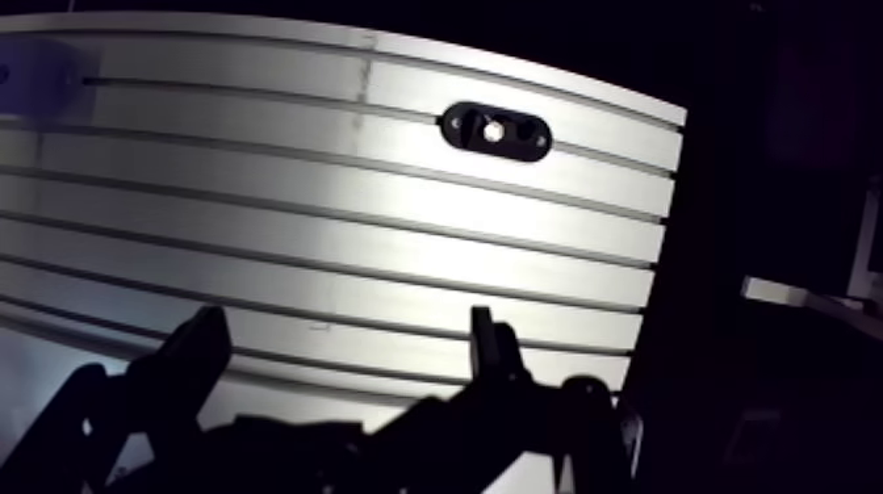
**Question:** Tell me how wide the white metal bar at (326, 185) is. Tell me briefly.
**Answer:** I'd say 3.8 cm.

